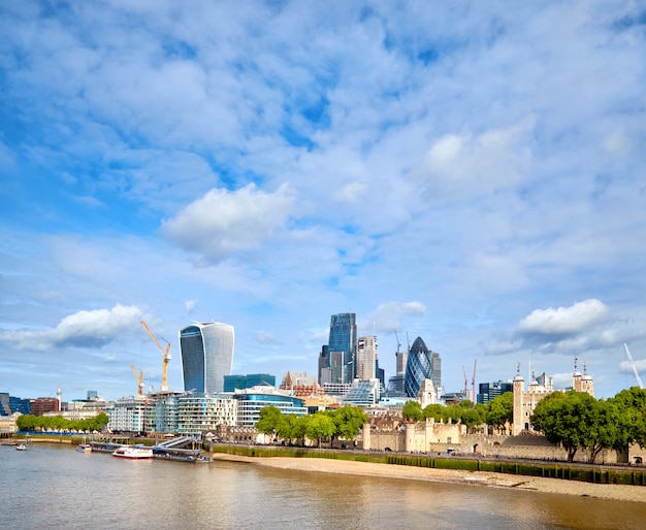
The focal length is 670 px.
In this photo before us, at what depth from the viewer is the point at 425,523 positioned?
63.3 m

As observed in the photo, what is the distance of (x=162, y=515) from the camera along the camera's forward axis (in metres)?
66.6

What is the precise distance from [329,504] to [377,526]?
1306 cm

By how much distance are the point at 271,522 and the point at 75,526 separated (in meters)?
17.6

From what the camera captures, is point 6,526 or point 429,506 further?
point 429,506

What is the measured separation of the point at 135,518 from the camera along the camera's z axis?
212ft

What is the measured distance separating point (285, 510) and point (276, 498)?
867 cm

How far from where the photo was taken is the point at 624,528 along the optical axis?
6150cm

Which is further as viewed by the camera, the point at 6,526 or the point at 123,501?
the point at 123,501

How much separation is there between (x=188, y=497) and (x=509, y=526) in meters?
36.7

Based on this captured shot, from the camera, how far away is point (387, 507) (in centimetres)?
7212

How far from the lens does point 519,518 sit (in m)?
66.6

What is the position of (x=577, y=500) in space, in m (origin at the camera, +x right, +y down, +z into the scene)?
(29.06, 26.94, 77.00)

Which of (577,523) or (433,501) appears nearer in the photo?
(577,523)

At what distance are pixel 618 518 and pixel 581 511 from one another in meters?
4.13

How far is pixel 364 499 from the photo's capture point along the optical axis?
78.1 m

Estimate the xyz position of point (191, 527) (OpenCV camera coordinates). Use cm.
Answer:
(-1176, 2348, 6025)

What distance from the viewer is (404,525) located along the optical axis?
62250 mm

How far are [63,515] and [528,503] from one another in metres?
49.3

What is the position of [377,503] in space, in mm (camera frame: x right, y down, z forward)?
(6018, 26537, 74875)

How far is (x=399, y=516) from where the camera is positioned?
67125mm
